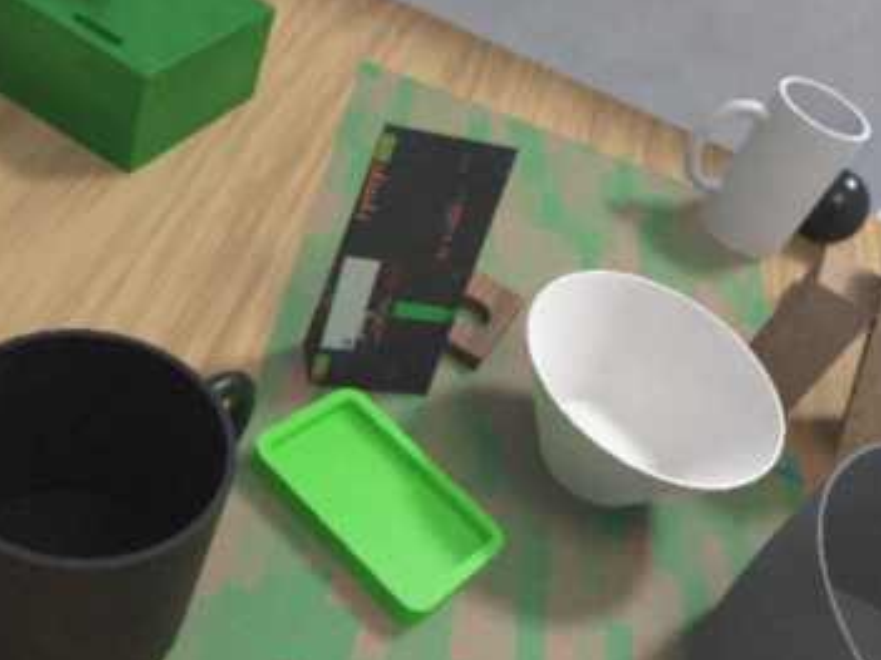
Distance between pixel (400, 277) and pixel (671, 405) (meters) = 0.16
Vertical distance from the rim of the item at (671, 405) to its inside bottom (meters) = 0.06
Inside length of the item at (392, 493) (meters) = 0.09
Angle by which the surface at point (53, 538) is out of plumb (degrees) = 90
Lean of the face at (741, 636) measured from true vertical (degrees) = 3
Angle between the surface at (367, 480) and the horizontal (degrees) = 0
